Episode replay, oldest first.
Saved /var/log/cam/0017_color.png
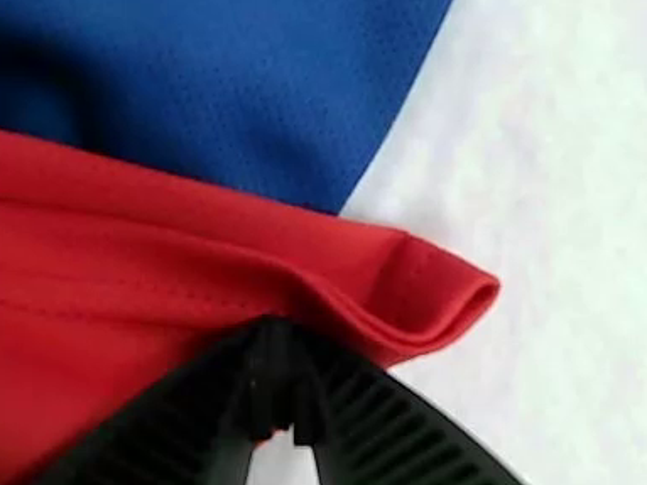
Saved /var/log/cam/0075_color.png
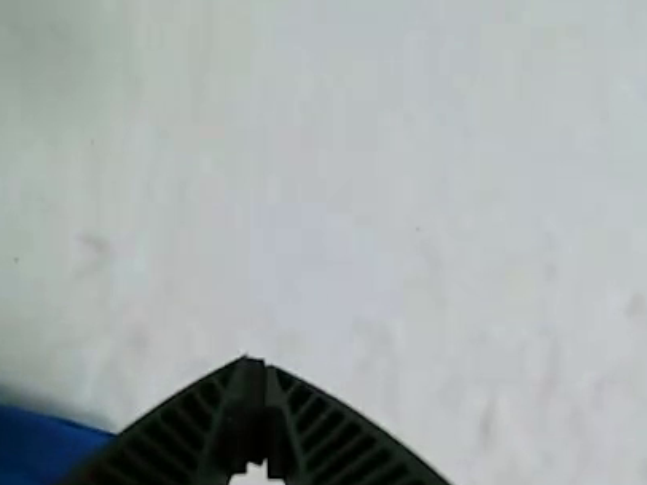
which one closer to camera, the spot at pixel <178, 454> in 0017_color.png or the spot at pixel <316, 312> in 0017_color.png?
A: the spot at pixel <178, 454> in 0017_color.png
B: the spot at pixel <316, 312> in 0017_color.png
A
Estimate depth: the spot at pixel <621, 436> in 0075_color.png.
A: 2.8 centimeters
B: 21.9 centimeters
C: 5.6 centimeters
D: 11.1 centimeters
B
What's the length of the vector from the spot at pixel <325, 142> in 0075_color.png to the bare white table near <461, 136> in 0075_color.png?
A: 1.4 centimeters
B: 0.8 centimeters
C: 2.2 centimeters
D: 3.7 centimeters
D
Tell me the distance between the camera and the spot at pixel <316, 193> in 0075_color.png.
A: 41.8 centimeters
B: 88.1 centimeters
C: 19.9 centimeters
C
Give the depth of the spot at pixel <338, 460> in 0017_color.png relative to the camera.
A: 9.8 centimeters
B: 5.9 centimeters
A
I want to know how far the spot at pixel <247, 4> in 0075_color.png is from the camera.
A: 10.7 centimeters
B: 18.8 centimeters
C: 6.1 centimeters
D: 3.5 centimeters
B
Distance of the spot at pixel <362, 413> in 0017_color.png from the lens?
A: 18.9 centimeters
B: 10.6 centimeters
B
